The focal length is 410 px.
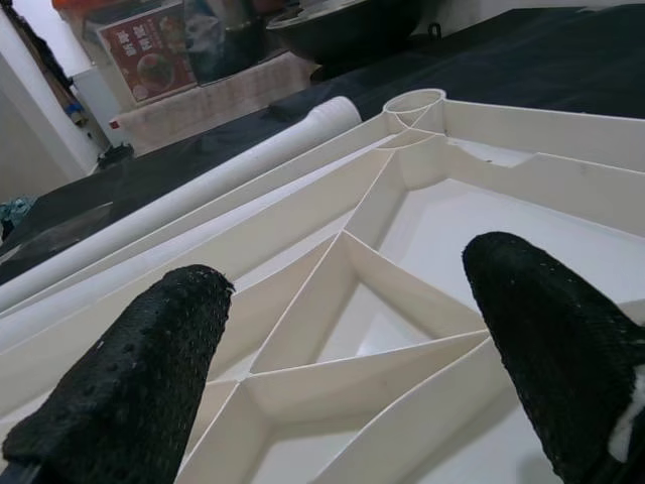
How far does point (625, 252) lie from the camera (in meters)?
0.176

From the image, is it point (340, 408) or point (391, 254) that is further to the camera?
point (391, 254)

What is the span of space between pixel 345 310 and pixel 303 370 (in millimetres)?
56

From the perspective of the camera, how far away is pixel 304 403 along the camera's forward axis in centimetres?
15.6

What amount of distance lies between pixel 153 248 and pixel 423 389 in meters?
0.207

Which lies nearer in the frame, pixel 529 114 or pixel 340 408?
pixel 340 408

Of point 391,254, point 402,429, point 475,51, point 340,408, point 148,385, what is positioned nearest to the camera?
point 148,385

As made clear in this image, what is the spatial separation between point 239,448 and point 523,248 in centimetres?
12.2

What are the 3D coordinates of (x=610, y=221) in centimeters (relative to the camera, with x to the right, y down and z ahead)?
(13.3, -0.9, 19.0)

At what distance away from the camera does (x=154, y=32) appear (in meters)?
0.906

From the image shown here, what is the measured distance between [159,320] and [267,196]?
21.5cm

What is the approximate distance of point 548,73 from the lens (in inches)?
14.91

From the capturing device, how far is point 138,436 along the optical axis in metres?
0.061

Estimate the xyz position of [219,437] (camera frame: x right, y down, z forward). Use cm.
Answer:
(-3.8, 6.9, 14.2)

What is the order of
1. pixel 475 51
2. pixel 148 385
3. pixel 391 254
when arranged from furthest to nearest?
pixel 475 51
pixel 391 254
pixel 148 385

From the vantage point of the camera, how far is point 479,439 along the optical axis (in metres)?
0.130

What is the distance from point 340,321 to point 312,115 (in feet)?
0.769

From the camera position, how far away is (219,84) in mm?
948

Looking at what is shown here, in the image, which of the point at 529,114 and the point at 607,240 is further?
the point at 529,114

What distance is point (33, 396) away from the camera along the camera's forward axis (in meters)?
0.219

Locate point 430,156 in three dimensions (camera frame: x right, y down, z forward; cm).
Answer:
(6.9, -5.5, 26.8)

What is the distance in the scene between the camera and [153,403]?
0.210ft

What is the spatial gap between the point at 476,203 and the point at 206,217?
0.179m
